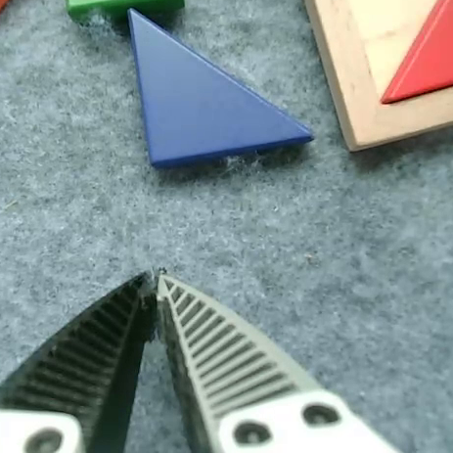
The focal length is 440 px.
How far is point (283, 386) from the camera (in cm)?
8.3
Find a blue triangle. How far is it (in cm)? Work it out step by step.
Pixel: (201, 105)
Edges: (156, 168), (222, 71)
Span in the image = √((222 - 156)² + (168 - 71)²) = 117 px
Actual span ≈ 3.3 cm
Depth = focal length × actual span / span in the image = 440 × 3.3 / 117 = 12.4 cm
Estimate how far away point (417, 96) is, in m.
0.12
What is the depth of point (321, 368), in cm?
12.9
